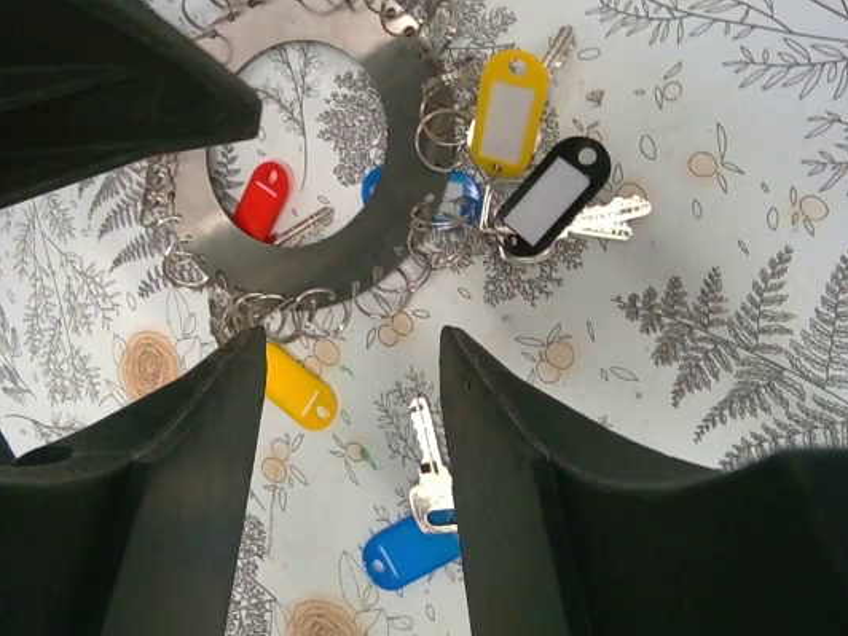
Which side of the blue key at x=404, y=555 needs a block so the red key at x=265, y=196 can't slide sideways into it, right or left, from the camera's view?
Left.
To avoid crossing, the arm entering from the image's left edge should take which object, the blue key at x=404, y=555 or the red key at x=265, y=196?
The red key.
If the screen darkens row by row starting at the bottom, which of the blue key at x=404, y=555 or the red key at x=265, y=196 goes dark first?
The blue key.
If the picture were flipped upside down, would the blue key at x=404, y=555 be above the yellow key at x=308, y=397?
Yes.
